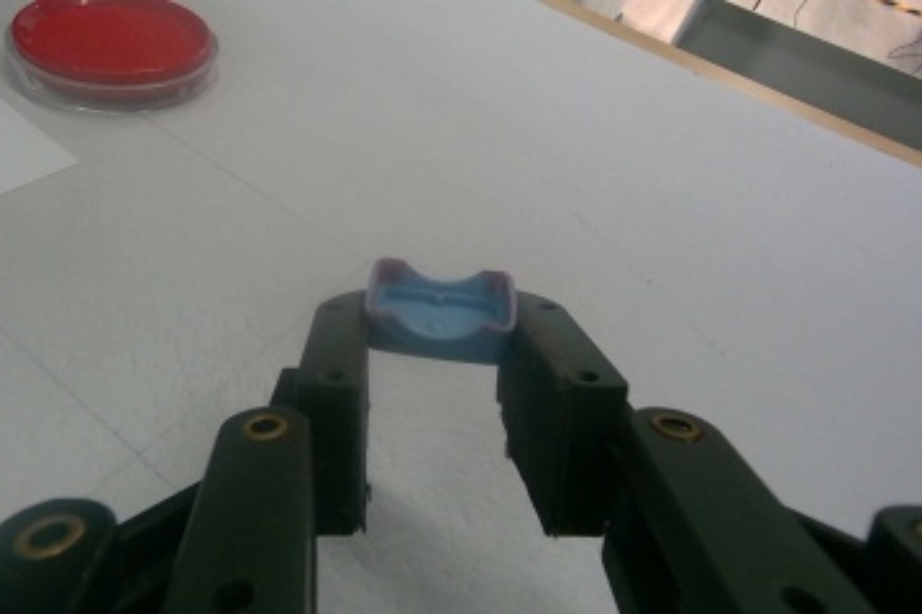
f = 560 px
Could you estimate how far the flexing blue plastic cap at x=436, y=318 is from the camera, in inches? 3.3 in, roughly.
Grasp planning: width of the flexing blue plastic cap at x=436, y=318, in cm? Around 1.1 cm across.
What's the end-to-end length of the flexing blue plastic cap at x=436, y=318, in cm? It comes to about 2.2 cm.
